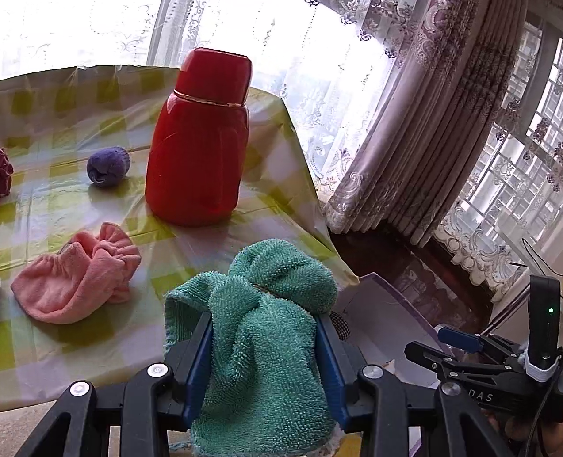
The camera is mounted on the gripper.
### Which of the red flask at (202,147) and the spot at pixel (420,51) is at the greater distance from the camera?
The spot at pixel (420,51)

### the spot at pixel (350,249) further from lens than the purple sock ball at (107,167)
Yep

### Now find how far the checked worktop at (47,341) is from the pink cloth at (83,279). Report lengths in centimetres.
7.7 cm

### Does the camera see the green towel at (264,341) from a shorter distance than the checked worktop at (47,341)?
Yep

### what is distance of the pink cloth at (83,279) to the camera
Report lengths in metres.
0.182 m

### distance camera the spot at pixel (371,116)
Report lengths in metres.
1.198 m

